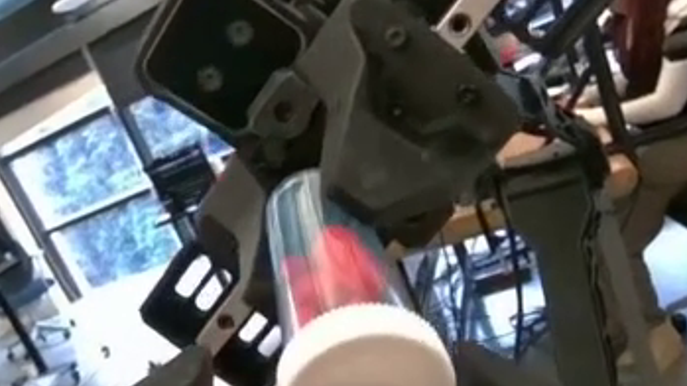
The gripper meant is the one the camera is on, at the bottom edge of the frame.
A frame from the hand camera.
Relative to the jaws, the side-to-side position of the cap at (363, 375) is 0.4 centimetres to the right.
